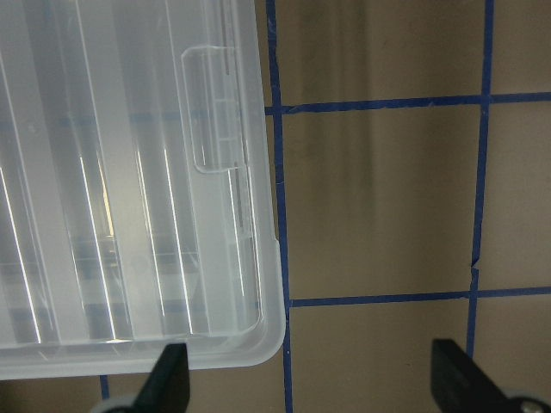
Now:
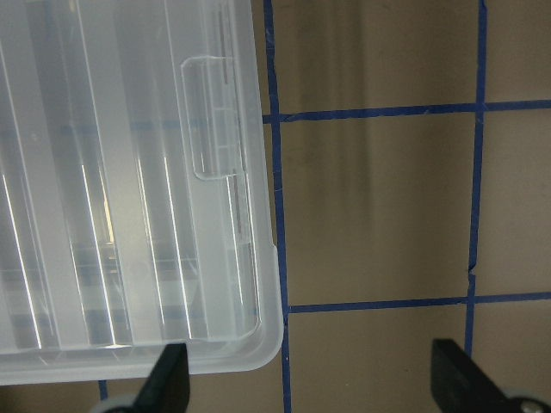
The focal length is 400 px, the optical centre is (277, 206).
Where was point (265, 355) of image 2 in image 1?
[267, 350]
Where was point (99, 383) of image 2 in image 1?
[100, 378]
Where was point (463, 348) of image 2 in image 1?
[465, 342]
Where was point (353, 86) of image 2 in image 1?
[356, 77]
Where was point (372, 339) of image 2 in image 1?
[373, 333]
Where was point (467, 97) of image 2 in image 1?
[472, 89]
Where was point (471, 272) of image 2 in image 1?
[474, 266]
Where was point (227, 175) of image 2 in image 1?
[229, 169]
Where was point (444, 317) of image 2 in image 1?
[446, 312]
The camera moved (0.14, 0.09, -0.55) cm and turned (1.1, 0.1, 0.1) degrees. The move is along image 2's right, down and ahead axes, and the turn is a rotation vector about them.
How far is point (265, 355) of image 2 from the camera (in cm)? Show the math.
Same point in image 1: (267, 350)
Lens distortion: small
With the camera's turn undone = (267, 350) rotated by (-1.1, -0.1, -0.1) degrees = (266, 359)
Parallax in y = 359 - 355 = 4 px, too small to triangulate
Estimated depth ~ 31.6 cm
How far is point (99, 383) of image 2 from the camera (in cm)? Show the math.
Same point in image 1: (100, 378)
Lens distortion: small
With the camera's turn undone = (100, 378) rotated by (-1.1, -0.1, -0.1) degrees = (98, 388)
Parallax in y = 388 - 383 = 5 px, too small to triangulate
Estimated depth ~ 53.3 cm
